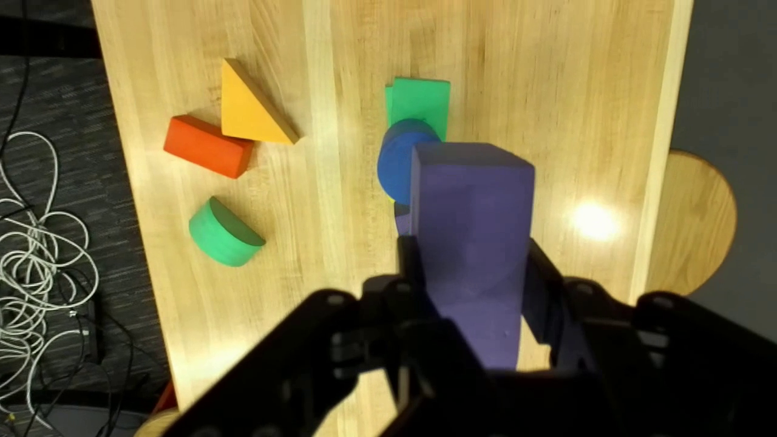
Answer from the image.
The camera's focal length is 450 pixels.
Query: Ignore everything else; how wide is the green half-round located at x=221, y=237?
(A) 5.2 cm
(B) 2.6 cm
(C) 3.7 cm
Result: A
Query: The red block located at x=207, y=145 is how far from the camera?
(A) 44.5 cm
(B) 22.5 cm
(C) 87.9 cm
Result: A
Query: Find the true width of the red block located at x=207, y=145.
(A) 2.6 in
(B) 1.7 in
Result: B
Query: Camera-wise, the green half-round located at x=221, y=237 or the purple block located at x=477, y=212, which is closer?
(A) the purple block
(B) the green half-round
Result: A
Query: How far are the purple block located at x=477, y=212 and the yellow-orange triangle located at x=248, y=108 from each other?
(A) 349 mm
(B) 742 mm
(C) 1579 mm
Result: A
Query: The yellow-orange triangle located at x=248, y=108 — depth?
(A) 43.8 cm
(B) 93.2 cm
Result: A
